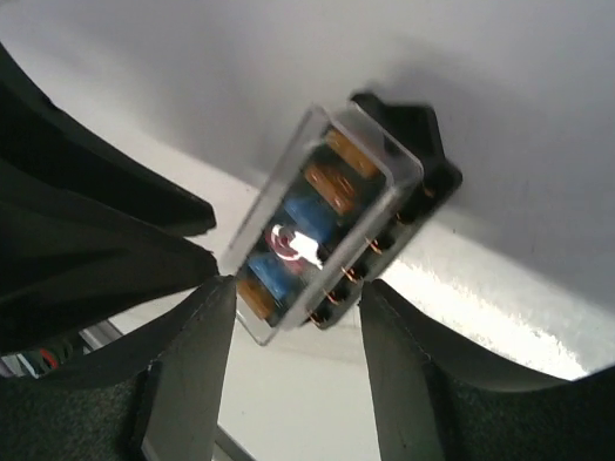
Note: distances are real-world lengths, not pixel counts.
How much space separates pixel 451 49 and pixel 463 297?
0.089m

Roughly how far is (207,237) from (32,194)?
12.2 cm

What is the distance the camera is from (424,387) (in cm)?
7.6

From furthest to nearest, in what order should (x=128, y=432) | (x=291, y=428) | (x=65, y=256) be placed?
(x=291, y=428) → (x=65, y=256) → (x=128, y=432)

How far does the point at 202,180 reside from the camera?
0.826 feet

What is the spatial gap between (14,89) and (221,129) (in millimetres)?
93

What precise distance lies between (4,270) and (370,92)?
0.146 metres

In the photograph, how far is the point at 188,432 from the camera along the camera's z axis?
0.299 feet

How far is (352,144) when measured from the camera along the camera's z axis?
15.1 cm

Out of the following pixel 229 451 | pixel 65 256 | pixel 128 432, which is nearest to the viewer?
pixel 128 432

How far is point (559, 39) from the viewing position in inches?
5.42

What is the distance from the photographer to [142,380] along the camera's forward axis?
2.67 inches

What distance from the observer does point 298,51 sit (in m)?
0.196

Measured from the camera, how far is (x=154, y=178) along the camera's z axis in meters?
0.194

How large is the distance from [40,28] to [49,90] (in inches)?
1.67

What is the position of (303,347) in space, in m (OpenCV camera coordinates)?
(-0.002, 0.059, 0.232)

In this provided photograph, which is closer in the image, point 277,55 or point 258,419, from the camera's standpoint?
point 277,55

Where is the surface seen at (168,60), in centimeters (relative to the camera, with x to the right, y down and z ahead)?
(-7.5, -9.2, 24.8)

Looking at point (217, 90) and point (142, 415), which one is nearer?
point (142, 415)

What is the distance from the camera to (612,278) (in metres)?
0.143

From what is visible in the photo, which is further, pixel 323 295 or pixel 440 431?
pixel 323 295

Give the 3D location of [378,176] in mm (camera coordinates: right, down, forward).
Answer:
(23, -17, 148)

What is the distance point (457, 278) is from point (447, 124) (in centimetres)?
5.7
